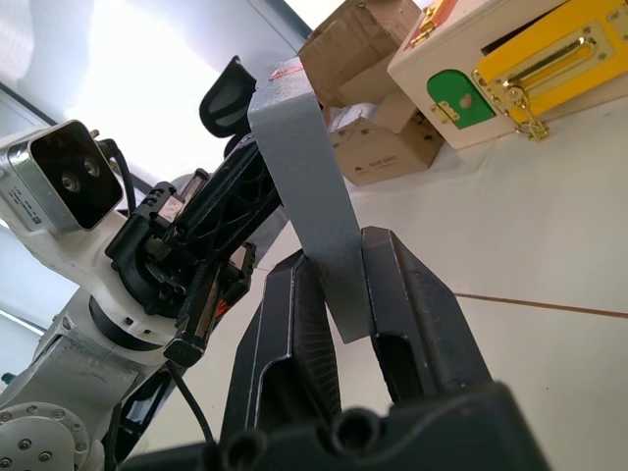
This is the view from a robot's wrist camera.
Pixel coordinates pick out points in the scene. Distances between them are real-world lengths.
Q: Now find how far point (495, 31) is from point (43, 248).
A: Somewhere around 14.5 inches.
Q: How far does point (532, 120) lie from the point of view of this shot?
A: 14.0 inches.
Q: quick q: point (99, 269) farther from cam than point (495, 31)? True or false?
A: False.
Q: Estimate depth: point (92, 246).
A: It's roughly 6.2 inches from the lens.
Q: Looking at this photo, what's the depth of point (532, 155)?
A: Looks like 14.0 inches.
Q: Find the distance between point (157, 192) and the camera.
A: Maybe 6.4 inches.
Q: Estimate the camera's range to point (43, 248).
A: Estimated at 5.9 inches.
Q: I want to know how far point (92, 246) is from point (532, 120).
A: 14.7 inches
